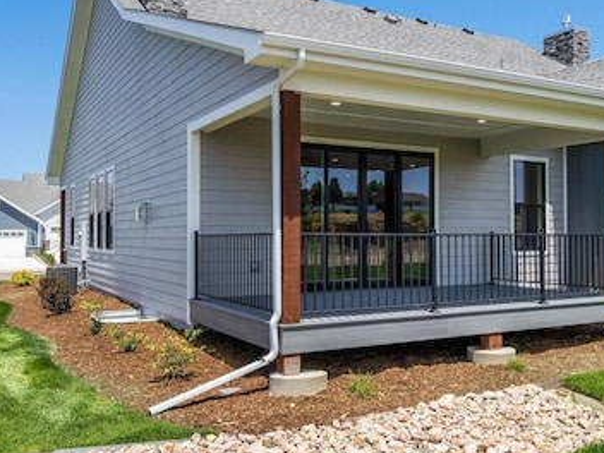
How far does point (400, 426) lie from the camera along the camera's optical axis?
504 cm

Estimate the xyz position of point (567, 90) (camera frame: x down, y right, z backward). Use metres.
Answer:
(-1.63, 3.16, -7.14)

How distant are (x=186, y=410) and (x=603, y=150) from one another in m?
8.32

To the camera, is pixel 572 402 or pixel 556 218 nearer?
pixel 572 402

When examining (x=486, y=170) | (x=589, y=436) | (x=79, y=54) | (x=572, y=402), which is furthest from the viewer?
(x=79, y=54)

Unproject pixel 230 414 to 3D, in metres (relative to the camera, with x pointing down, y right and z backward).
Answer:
(1.67, -0.62, -5.63)

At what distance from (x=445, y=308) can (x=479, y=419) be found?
1.95 m

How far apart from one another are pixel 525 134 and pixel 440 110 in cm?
341

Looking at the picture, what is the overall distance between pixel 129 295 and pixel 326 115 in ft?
17.7

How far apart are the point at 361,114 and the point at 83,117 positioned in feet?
31.8

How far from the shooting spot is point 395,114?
831cm

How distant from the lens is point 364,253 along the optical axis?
861 cm

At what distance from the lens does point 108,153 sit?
44.1ft

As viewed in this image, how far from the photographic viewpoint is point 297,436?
4916 millimetres

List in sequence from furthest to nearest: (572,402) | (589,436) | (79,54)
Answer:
(79,54) > (572,402) > (589,436)

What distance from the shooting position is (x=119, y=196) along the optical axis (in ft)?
40.8

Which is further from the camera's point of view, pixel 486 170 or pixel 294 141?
pixel 486 170

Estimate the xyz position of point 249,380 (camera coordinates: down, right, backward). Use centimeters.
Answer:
(160, -53, -656)

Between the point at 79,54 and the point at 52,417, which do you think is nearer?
the point at 52,417

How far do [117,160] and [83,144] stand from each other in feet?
12.3

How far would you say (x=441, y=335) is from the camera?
261 inches

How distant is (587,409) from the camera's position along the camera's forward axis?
5.29 meters

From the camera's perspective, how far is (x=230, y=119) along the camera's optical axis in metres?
7.68
